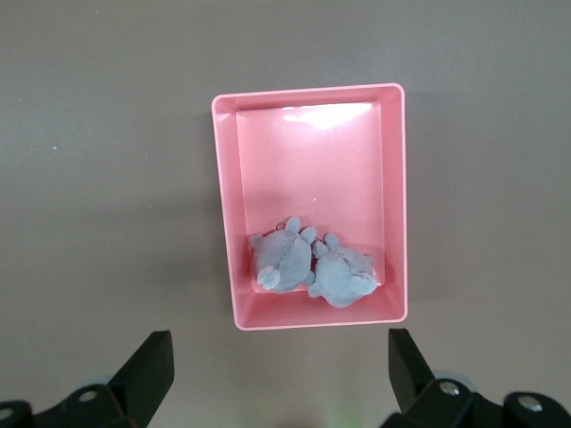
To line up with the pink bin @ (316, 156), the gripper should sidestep right.
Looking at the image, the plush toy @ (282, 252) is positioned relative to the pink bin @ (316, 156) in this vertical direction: down.
